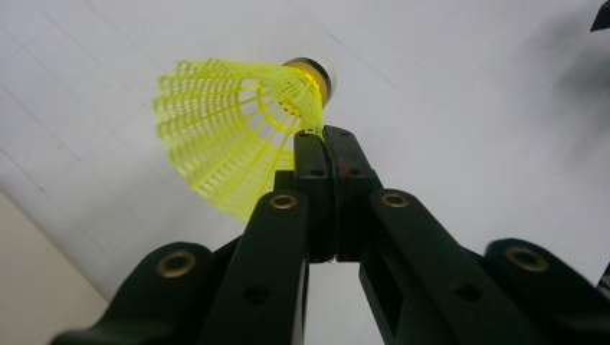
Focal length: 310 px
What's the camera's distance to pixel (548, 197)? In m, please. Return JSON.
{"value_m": 0.248}
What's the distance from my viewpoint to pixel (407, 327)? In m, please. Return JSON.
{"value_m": 0.060}
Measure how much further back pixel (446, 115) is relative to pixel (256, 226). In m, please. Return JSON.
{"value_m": 0.189}
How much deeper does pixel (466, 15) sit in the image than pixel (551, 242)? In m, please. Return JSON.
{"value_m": 0.051}
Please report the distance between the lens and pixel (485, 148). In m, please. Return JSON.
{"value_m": 0.255}
